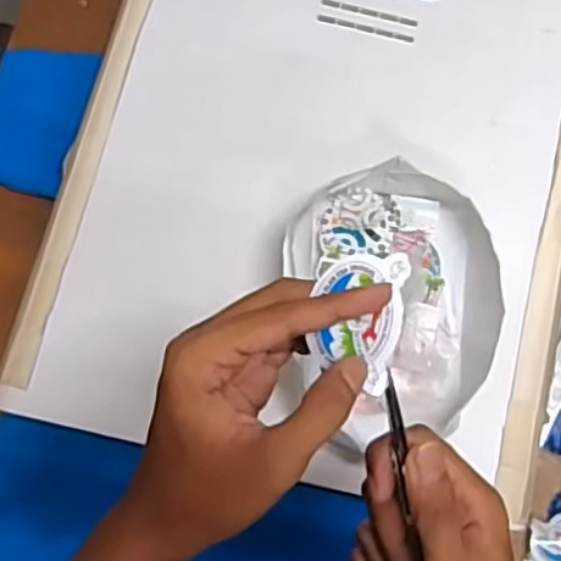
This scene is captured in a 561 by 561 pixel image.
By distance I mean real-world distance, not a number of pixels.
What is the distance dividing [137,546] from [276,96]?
14.40 inches

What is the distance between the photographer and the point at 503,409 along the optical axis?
0.55m

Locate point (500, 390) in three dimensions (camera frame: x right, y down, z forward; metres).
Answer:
(0.165, 0.083, 0.550)

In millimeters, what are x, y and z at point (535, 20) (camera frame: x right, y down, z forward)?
(215, -219, 594)

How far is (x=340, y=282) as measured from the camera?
335 mm

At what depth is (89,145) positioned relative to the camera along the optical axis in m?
0.59

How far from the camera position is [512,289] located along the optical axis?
1.827 ft

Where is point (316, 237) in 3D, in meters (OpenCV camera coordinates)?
(0.028, -0.033, 0.558)

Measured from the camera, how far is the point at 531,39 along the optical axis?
590 millimetres

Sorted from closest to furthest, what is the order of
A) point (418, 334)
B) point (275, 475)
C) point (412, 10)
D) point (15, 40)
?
point (275, 475)
point (418, 334)
point (412, 10)
point (15, 40)

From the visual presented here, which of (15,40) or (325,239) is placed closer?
(325,239)

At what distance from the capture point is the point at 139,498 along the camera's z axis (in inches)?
13.25

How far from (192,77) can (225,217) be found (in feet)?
0.38

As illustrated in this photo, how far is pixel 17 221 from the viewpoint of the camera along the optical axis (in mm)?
757

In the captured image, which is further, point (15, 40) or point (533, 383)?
point (15, 40)

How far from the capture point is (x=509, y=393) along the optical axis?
550mm

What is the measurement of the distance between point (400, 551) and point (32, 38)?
655mm

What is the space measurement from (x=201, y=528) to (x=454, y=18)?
1.504 feet

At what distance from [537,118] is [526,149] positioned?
0.03 m

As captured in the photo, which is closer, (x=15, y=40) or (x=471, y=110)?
(x=471, y=110)

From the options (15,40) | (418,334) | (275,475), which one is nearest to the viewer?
(275,475)

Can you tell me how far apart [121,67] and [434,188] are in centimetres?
26.9

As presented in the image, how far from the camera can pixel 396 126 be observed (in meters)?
0.58
